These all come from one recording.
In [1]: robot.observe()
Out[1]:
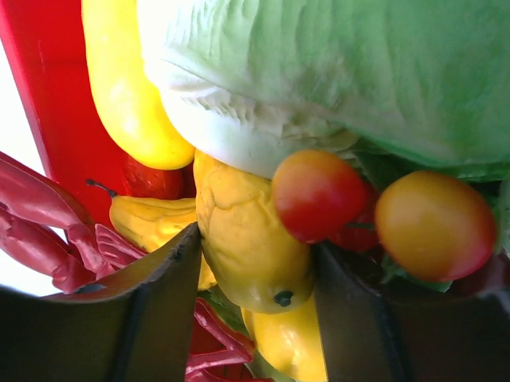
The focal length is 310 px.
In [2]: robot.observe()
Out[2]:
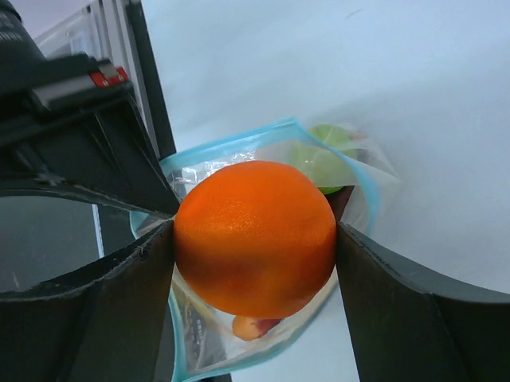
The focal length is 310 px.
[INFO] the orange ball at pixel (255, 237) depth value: 0.119 m
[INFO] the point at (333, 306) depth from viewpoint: 0.369 m
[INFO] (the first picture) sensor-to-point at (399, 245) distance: 0.075 m
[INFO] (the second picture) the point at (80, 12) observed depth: 0.622 m
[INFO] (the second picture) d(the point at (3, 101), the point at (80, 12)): 0.635 m
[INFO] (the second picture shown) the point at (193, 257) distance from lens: 0.127 m
